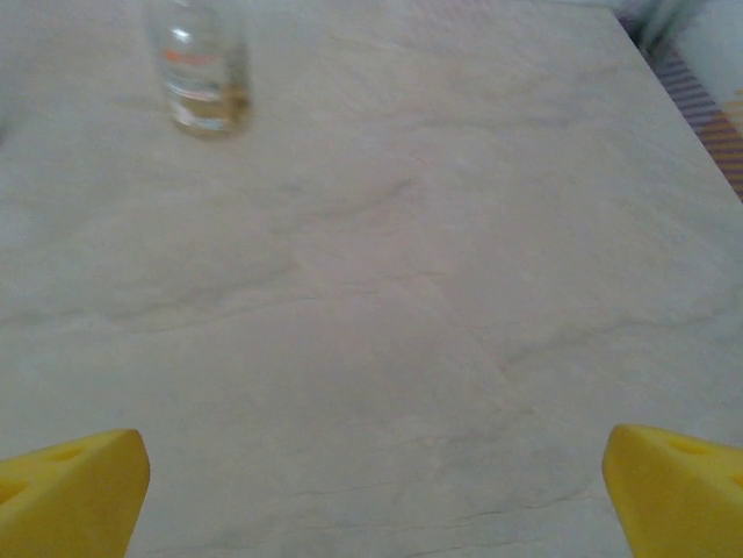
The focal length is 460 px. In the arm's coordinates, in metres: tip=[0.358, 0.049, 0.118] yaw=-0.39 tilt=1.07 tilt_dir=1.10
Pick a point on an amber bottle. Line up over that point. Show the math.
Amber bottle: pixel (203, 70)
Spot straight below the gripper: (333, 521)
Error right in the picture ≈ -0.082 m
Error up in the picture ≈ 0.206 m
Picture right, in the arm's axes = (cos(yaw), sin(yaw)) = (cos(-0.39), sin(-0.39)) = (0.925, -0.380)
Picture up, in the arm's axes = (-sin(yaw), cos(yaw)) = (0.380, 0.925)
Move = error right · picture right + error up · picture up = -0.082 · (0.925, -0.380) + 0.206 · (0.380, 0.925) = (0.002, 0.222) m
Target = tip + move = (0.358, 0.049) + (0.002, 0.222) = (0.360, 0.271) m
Distance to move = √(0.002² + 0.222²) = 0.222 m
Lined up already (within 0.02 m)? 0.222 ≥ 0.02, so no
